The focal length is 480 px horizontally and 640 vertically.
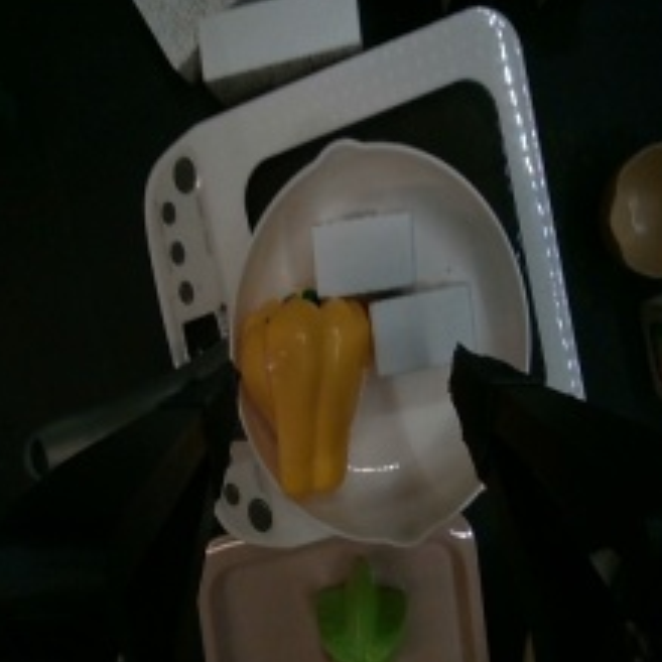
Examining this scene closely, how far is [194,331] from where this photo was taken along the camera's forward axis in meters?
0.230

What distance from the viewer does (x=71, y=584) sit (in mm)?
70

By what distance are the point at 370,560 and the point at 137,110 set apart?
0.718ft

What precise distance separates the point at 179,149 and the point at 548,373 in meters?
0.185

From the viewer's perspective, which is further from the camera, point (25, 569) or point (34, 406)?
point (34, 406)

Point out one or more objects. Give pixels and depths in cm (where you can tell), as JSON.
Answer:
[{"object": "pink board", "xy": [294, 618], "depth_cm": 26.2}, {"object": "squash", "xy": [309, 394]}, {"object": "white tray", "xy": [509, 122], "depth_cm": 20.6}]

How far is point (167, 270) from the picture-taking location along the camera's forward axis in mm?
228

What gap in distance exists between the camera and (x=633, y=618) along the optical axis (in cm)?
7.5

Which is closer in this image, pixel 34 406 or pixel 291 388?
pixel 291 388

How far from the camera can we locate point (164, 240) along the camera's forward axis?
22.7 centimetres

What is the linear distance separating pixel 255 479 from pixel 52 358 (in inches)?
5.03

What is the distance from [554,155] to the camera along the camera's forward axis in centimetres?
23.5

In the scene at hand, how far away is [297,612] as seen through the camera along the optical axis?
26.1 centimetres

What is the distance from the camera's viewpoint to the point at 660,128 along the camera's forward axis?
23.3 cm

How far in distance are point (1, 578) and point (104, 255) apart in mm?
205

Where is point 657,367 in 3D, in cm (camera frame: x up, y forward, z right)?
(-1.3, 23.4, 16.0)

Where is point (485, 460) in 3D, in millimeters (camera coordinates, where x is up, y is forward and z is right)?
(-26, 127, 41)

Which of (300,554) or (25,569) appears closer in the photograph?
(25,569)
